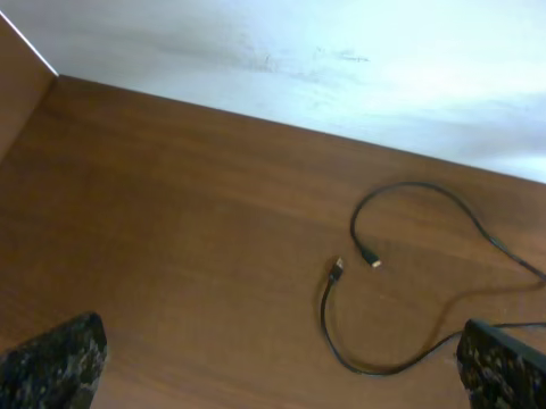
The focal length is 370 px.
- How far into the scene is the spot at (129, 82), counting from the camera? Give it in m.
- 0.647 meters
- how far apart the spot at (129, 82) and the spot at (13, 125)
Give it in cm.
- 20.4 centimeters
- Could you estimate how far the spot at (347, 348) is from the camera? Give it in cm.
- 47.7 centimeters
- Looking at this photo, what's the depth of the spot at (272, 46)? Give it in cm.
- 46.6 centimeters
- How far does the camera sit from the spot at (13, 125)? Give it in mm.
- 635 millimeters
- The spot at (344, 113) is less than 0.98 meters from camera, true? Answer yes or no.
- yes
